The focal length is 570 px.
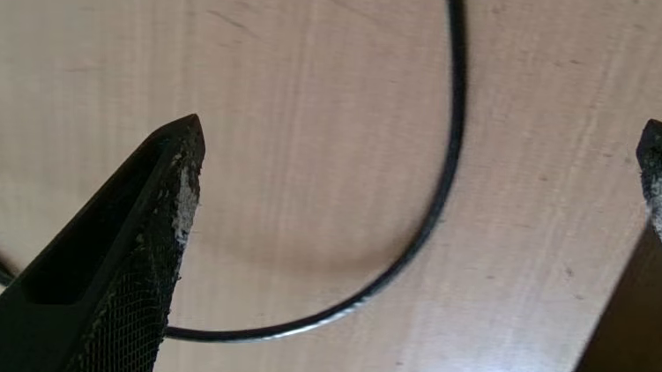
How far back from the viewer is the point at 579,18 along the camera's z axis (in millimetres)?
175

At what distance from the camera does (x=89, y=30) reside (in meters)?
0.253

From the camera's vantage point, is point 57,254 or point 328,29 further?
point 328,29

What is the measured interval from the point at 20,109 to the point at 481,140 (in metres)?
0.228

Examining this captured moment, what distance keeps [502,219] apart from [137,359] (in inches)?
6.45

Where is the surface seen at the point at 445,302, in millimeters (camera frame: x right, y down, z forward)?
(50, 50, 246)

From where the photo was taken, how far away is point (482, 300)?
0.780 feet

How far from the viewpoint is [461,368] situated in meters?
0.258

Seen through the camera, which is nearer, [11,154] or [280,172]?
[280,172]

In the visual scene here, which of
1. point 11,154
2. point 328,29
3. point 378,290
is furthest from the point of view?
point 11,154

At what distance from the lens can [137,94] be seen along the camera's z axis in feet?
0.850

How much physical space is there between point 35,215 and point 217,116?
14.7 cm

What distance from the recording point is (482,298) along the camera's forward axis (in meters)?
0.237

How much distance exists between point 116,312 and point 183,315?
0.823ft

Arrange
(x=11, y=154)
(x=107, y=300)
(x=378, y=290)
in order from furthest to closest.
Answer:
(x=11, y=154) → (x=378, y=290) → (x=107, y=300)

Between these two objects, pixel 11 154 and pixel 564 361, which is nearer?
pixel 564 361

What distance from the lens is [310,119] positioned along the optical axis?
22.8cm

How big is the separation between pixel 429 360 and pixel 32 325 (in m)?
0.221

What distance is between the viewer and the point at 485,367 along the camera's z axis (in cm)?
25.3

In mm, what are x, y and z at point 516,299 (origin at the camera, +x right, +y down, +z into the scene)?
(77, 46, 231)

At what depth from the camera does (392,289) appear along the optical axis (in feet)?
0.830

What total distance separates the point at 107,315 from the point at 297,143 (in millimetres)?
167

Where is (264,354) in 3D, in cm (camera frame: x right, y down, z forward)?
(-3.3, 8.7, 30.2)
